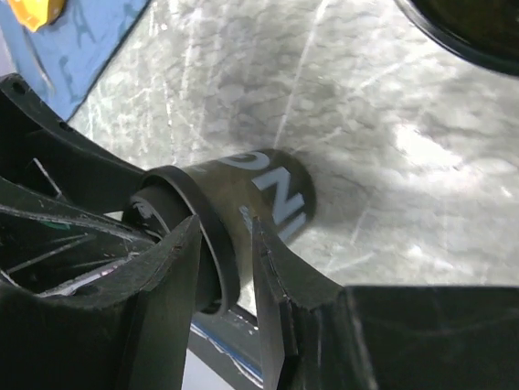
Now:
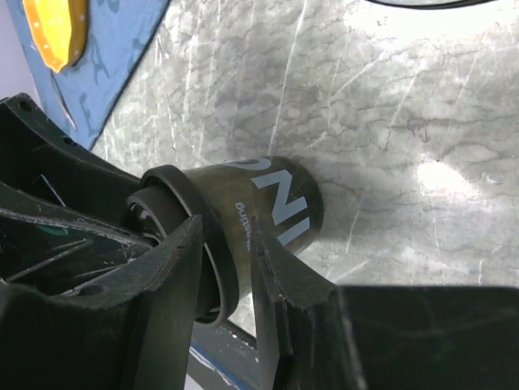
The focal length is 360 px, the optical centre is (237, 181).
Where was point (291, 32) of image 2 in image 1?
[310, 20]
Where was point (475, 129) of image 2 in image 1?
[499, 143]
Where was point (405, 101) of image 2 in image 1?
[429, 107]
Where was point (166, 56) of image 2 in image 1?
[163, 27]
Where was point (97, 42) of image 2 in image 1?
[80, 1]
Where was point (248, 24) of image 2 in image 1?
[262, 4]
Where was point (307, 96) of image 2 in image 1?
[323, 89]
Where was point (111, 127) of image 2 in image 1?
[97, 95]
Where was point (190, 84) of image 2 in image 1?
[190, 61]
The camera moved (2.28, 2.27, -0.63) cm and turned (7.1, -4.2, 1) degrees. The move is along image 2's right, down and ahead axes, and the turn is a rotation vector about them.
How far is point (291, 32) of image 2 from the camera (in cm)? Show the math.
Match in image 1: (310, 20)
Lens distortion: small
Corrected for the turn = (310, 20) rotated by (-7.1, 4.2, -1) degrees = (332, 67)
Parallax in x = 332 − 291 = 41 px
Pixels from centre = 332 − 237 = 95 px
Depth = (focal length × move right − pixels from centre × move ahead) ÷ parallax = (360 × 2.28 − 95 × (-0.63)) ÷ 41 = (820.8 − (-59.85)) ÷ 41 = 880.65 ÷ 41 = 21.5 cm
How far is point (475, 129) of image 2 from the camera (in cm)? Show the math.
Match in image 1: (499, 143)
Lens distortion: small
Corrected for the turn = (499, 143) rotated by (-7.1, 4.2, -1) degrees = (539, 182)
Parallax in x = 539 − 475 = 64 px
Pixels from centre = 539 − 237 = 302 px
Depth = (focal length × move right − pixels from centre × move ahead) ÷ parallax = (360 × 2.28 − 302 × (-0.63)) ÷ 64 = (820.8 − (-190.26)) ÷ 64 = 1011.06 ÷ 64 = 15.8 cm
